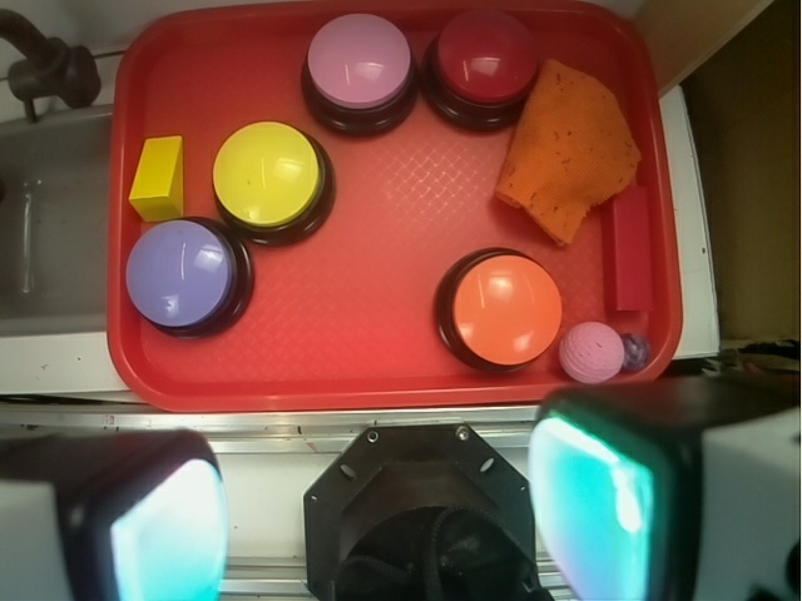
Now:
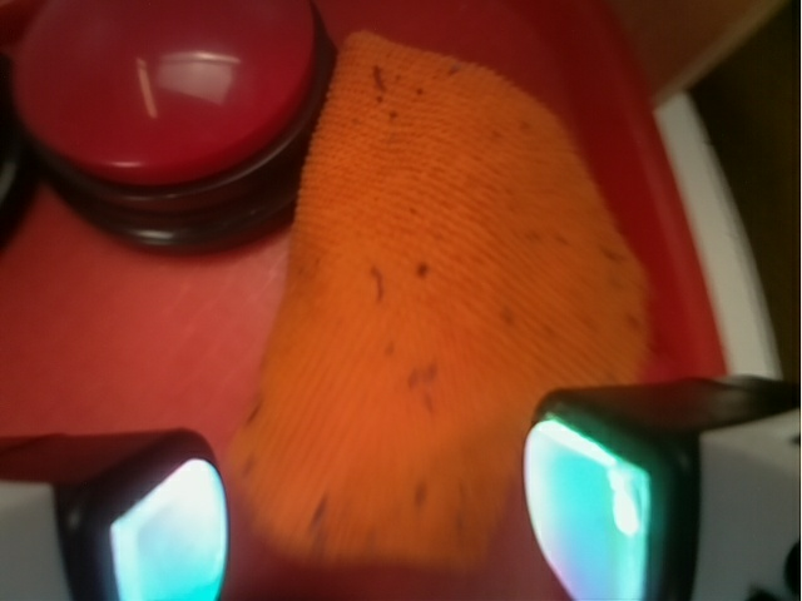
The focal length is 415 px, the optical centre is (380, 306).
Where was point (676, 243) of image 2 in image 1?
[649, 147]
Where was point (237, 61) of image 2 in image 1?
[501, 66]
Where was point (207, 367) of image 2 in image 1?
[470, 172]
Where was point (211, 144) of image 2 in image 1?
[491, 93]
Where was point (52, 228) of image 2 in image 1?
[417, 116]
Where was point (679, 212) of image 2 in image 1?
[653, 136]
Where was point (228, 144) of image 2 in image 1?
[497, 93]
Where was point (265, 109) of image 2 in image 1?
[509, 83]
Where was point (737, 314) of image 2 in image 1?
[683, 188]
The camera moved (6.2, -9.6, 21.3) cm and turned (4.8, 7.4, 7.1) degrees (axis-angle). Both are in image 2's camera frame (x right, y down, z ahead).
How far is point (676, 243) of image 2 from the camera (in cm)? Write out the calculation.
In image 1: (649, 147)
Lens distortion: too large to triangulate
Depth by eye ≈ 11.1 cm
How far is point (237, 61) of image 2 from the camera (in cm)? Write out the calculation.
In image 1: (501, 66)
Lens distortion: too large to triangulate
Depth by eye ≈ 9.6 cm
